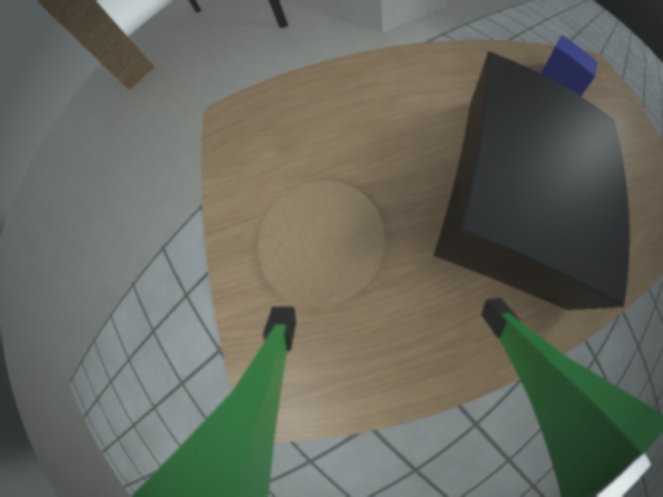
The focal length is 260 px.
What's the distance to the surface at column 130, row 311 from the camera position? 20.0 centimetres.
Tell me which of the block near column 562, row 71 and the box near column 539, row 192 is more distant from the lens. The block.
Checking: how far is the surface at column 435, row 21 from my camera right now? 100.4 centimetres.
